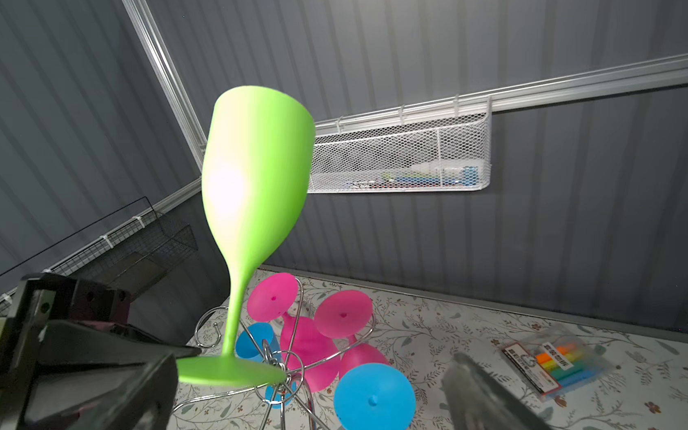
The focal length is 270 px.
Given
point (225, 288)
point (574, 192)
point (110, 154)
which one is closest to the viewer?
point (574, 192)

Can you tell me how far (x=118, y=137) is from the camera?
667 mm

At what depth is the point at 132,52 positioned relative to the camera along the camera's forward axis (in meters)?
0.695

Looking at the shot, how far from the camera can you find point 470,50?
0.488 m

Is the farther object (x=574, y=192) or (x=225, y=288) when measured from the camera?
(x=225, y=288)

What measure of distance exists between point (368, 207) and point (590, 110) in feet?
1.434

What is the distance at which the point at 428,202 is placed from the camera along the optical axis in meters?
0.669

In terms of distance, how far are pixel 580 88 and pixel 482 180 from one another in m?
0.181

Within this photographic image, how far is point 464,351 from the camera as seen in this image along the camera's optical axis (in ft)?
2.058

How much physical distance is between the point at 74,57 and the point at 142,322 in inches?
26.26

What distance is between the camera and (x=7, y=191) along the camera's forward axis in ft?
1.596

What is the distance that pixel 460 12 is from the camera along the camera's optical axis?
18.34 inches

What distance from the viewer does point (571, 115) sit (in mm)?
489

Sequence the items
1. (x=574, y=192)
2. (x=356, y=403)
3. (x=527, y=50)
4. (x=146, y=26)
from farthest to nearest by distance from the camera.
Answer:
(x=146, y=26) > (x=574, y=192) > (x=527, y=50) > (x=356, y=403)

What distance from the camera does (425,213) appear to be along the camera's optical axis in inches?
27.08

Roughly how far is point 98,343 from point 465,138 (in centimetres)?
48.7

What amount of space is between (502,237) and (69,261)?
0.985 metres

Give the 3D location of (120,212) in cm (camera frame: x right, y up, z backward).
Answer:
(-60.3, 0.6, -67.0)

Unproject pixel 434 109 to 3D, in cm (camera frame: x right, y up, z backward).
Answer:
(16.6, 18.6, -53.8)

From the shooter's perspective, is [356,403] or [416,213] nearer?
[356,403]

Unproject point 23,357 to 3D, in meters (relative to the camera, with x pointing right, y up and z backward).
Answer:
(-0.171, -0.072, -0.127)

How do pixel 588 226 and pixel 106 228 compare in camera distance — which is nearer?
pixel 588 226

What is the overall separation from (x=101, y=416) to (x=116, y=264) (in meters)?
0.800
